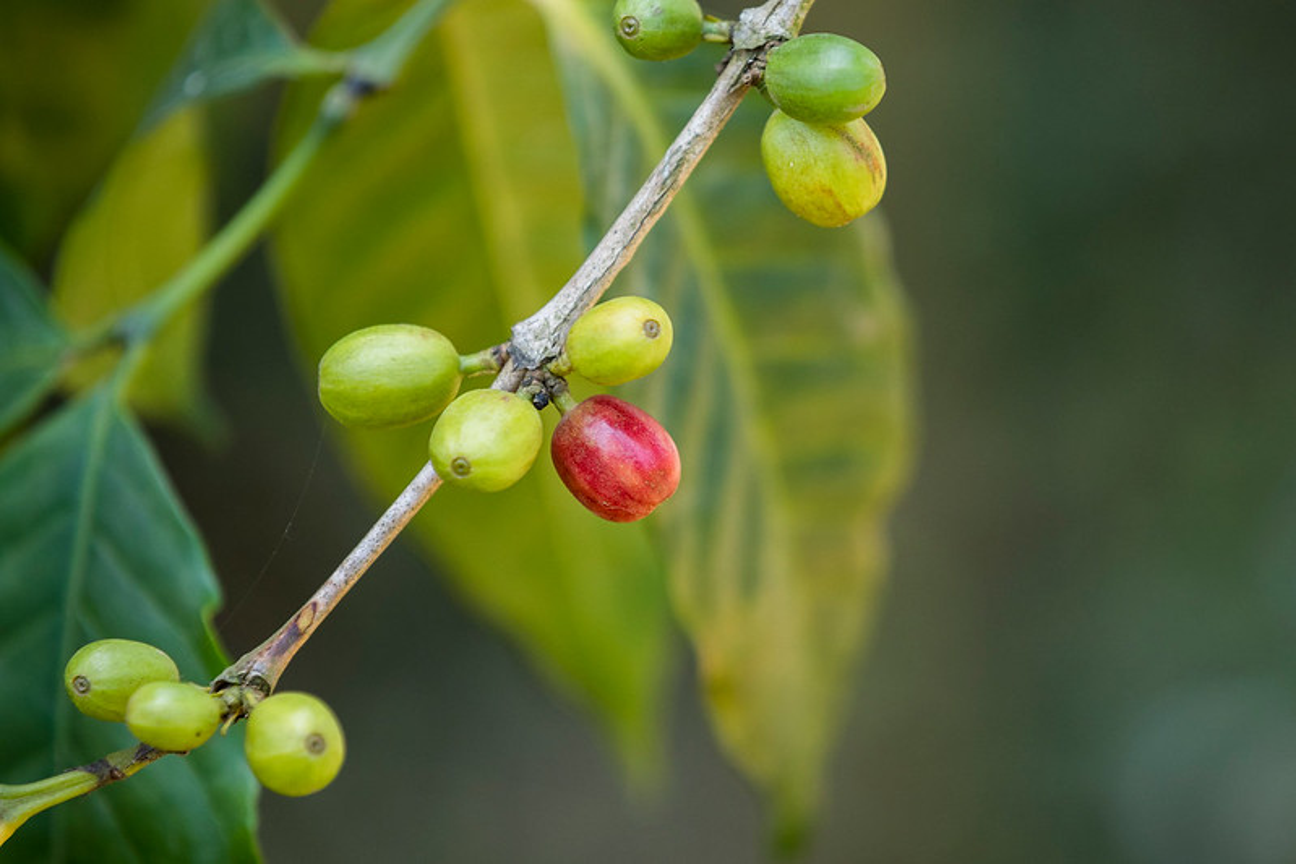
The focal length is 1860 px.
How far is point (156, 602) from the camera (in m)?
0.273
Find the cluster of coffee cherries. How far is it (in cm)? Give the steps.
Position in the image: (511, 420)
Edge pixels: (320, 378), (667, 433)
Size in the image = √((667 − 320)² + (433 − 378)²) = 351 px
Physical size ≈ 3.8 cm
Depth = focal length × physical size / size in the image = 1860 × 3.8 / 351 = 20.1 cm
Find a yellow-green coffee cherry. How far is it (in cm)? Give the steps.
Position in the image: (388, 376)
Edge pixels: (320, 386), (458, 365)
Size in the image = √((458 − 320)² + (386 − 365)²) = 140 px
Physical size ≈ 1.5 cm
Depth = focal length × physical size / size in the image = 1860 × 1.5 / 140 = 19.9 cm
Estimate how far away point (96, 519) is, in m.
0.290
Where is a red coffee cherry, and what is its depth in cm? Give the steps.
Position in the image: (615, 459)
Edge pixels: (563, 415), (664, 500)
Size in the image = √((664 − 563)² + (500 − 415)²) = 132 px
Physical size ≈ 1.4 cm
Depth = focal length × physical size / size in the image = 1860 × 1.4 / 132 = 19.7 cm
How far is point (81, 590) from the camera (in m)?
0.281
